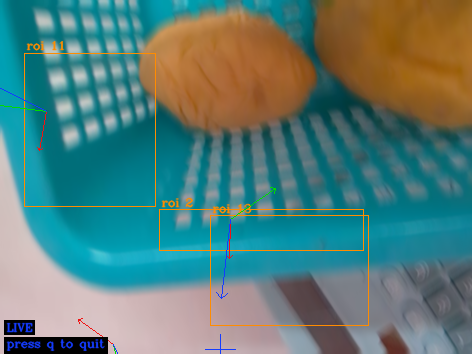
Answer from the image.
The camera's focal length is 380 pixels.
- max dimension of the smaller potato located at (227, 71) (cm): 7.7
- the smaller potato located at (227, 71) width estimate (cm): 5.2
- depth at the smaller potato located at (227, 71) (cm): 16.3
